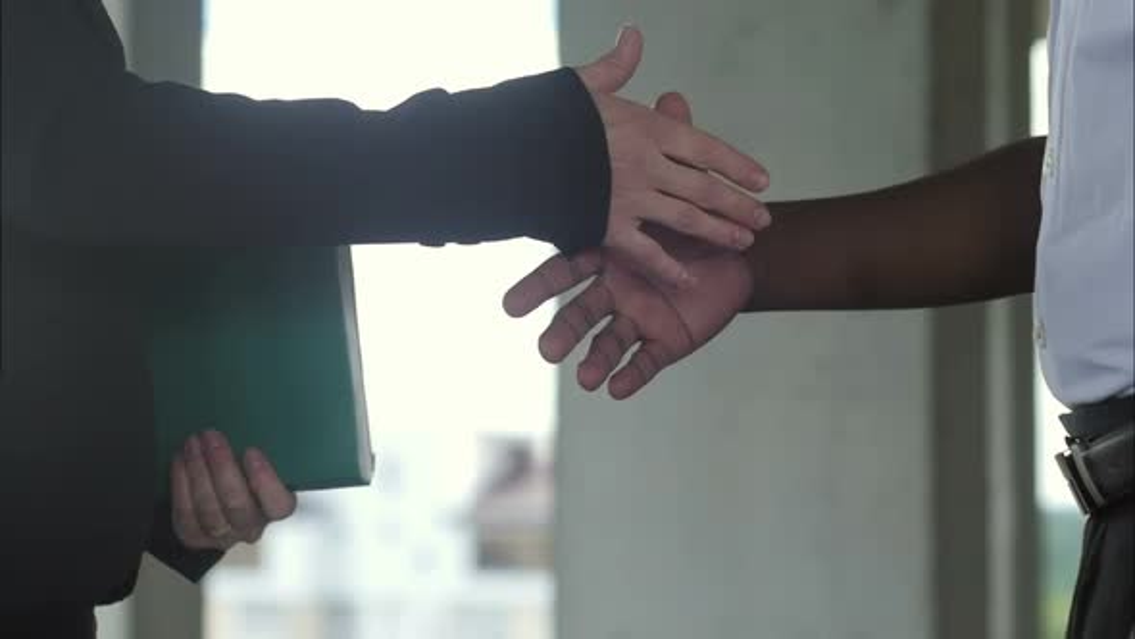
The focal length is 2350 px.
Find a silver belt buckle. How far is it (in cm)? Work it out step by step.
Position in the image: (1080, 480)
Opposite edges: (1068, 447), (1093, 511)
Size in pixels = √((1093 - 1068)² + (511 - 447)²) = 69 px
True size ≈ 4.5 cm
Depth = focal length × true size / size in pixels = 2350 × 4.5 / 69 = 153.3 cm
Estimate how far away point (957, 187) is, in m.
1.88
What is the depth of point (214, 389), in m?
1.77
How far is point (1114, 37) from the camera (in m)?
1.49
